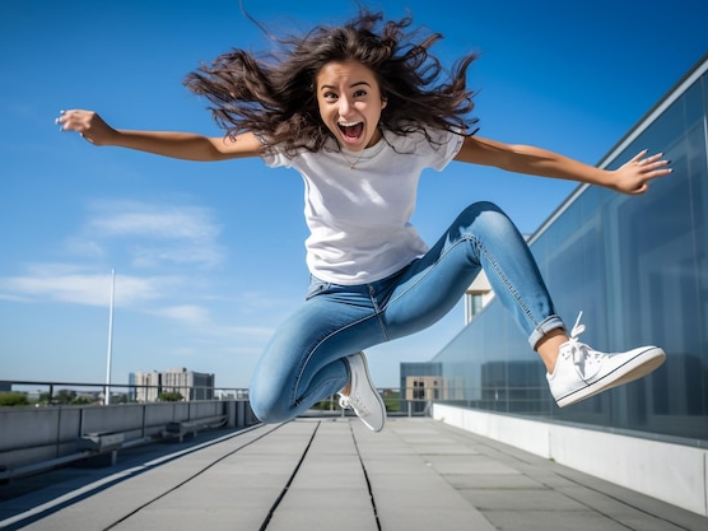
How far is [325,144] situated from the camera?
10.9 ft

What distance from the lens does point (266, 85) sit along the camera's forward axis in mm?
3440

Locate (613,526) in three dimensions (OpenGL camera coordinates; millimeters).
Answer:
(1892, -1907, -5816)

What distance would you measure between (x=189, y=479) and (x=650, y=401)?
16.0 ft

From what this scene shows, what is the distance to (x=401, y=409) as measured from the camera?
2925 centimetres

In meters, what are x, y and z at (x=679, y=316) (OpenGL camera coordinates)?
(2.59, -0.41, -6.34)

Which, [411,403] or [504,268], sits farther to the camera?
[411,403]

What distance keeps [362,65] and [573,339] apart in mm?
1353

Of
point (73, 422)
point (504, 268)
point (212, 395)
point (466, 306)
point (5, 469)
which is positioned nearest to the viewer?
point (504, 268)

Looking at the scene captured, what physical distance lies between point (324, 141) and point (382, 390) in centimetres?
2420

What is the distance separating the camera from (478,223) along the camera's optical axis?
286 centimetres

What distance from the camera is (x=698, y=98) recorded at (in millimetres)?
6063

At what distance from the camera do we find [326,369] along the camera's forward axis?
3.62 m

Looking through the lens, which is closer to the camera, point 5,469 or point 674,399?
point 674,399

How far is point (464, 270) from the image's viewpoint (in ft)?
9.89

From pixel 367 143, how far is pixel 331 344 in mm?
851

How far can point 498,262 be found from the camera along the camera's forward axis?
9.13 ft

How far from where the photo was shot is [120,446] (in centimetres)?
1068

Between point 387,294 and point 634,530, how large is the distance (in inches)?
136

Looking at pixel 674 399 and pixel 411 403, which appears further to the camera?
pixel 411 403

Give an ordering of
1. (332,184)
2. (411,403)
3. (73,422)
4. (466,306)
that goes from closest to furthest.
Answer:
(332,184), (73,422), (411,403), (466,306)

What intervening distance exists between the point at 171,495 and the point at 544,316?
221 inches

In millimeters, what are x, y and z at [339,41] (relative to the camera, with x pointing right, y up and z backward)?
(-60, 911, -3218)
